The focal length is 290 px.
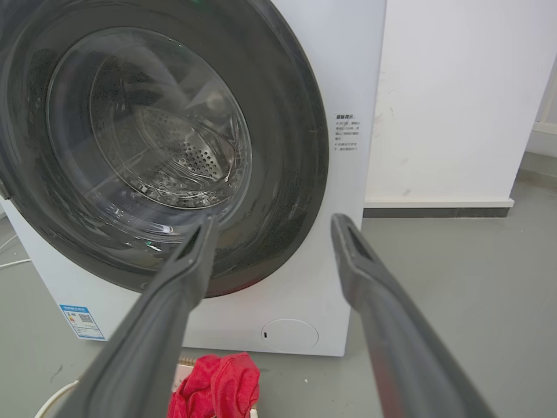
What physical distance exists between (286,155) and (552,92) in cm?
131.8

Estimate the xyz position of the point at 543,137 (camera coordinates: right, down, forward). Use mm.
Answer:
(1101, -297, 1187)

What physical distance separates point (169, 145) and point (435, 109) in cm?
82.7

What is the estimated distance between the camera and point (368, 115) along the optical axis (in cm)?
36.0

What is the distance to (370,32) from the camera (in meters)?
0.32

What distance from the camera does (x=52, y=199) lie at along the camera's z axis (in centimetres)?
44.3

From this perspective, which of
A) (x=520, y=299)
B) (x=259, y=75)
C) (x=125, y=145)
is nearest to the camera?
(x=259, y=75)

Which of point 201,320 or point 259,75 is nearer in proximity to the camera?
point 259,75

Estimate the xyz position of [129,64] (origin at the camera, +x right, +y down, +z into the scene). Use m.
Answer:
(-0.201, -0.195, 0.375)

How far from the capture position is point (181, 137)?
444mm

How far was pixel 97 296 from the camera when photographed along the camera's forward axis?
57.9cm

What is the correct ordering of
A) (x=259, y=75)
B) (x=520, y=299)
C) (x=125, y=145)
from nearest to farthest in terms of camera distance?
1. (x=259, y=75)
2. (x=125, y=145)
3. (x=520, y=299)

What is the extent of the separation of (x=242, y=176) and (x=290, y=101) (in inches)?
5.53

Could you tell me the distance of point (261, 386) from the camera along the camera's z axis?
1.901ft

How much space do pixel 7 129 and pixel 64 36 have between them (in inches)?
6.62

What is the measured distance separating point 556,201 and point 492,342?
0.84 metres

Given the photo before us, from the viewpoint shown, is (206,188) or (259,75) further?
(206,188)

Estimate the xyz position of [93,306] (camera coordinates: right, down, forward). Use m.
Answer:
(-0.398, 0.210, 0.599)

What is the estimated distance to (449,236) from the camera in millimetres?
979

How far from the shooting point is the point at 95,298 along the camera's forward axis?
0.58 meters

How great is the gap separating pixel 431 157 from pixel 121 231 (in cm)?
95.2

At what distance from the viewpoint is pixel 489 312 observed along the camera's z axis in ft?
2.31

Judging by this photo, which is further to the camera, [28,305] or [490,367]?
[28,305]
